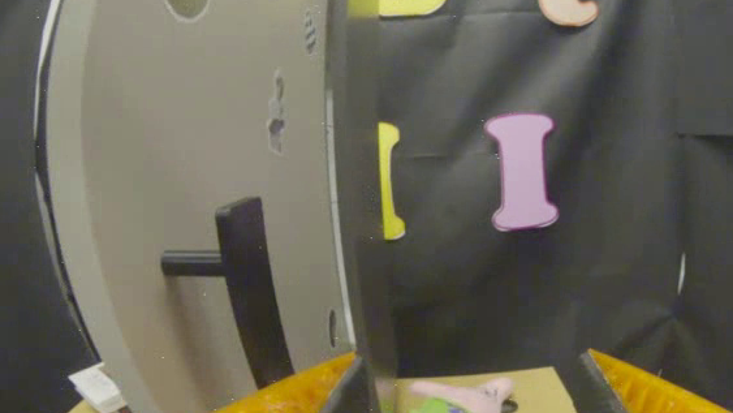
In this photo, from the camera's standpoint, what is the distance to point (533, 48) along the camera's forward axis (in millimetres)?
811

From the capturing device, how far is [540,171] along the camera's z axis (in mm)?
842

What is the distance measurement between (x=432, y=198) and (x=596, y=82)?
468mm

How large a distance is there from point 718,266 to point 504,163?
1.877 ft

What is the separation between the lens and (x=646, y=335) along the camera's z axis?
0.847 m

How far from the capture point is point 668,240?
0.804m

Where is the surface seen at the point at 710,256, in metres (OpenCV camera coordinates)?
(0.765, 0.133, 0.730)

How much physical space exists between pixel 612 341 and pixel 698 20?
92.4 cm

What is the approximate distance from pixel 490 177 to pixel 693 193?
48.8cm

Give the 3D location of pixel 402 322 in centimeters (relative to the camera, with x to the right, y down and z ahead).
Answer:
(7.6, 30.9, 96.2)

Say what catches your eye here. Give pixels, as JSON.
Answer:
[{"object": "dark bar handle", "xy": [248, 283]}, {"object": "grey shoe cabinet door", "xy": [195, 153]}]

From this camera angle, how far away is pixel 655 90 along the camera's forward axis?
2.498 feet

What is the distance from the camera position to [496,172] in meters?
0.865

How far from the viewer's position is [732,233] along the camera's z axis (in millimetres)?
668

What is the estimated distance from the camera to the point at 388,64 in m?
0.882
